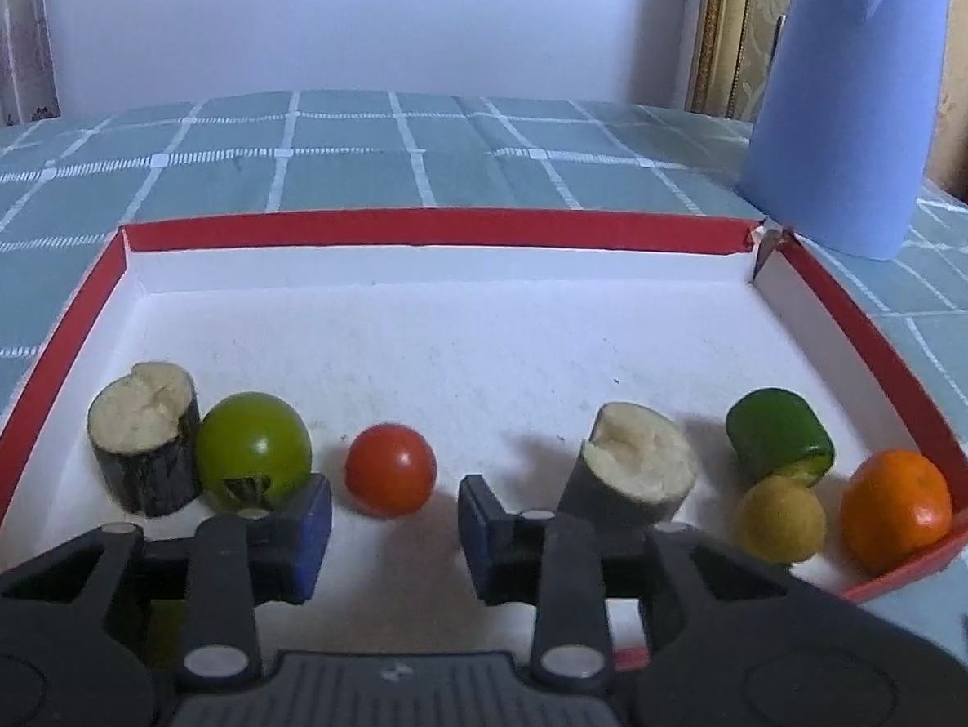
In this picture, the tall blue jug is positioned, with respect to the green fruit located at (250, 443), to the right.
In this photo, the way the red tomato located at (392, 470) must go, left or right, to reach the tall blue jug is right.
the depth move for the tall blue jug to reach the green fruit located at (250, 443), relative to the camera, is closer
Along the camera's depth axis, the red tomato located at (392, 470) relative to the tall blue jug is closer.
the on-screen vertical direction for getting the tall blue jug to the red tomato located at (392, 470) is down
